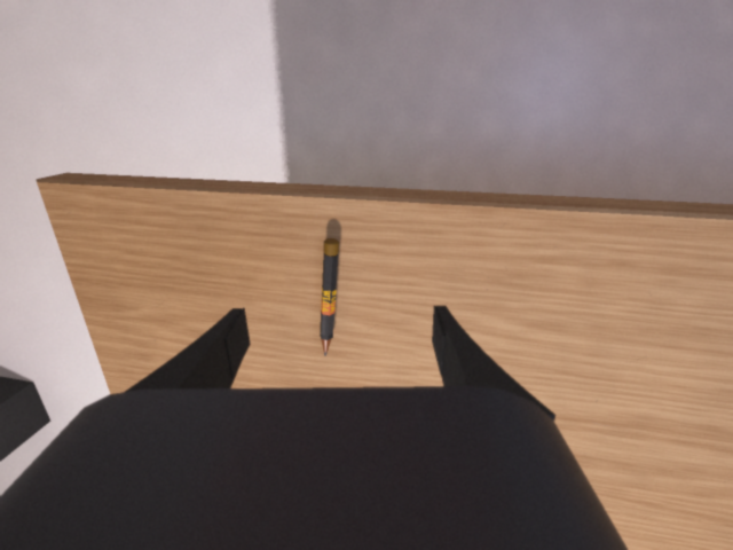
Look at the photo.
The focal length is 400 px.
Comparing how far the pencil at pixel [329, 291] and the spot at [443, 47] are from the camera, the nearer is the pencil at pixel [329, 291].
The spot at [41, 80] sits 39 in from the camera.
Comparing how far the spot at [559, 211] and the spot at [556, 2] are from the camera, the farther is the spot at [556, 2].
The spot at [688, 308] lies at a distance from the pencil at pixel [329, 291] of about 8 in.
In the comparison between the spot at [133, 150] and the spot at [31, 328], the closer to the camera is the spot at [133, 150].
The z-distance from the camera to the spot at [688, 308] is 9 in.
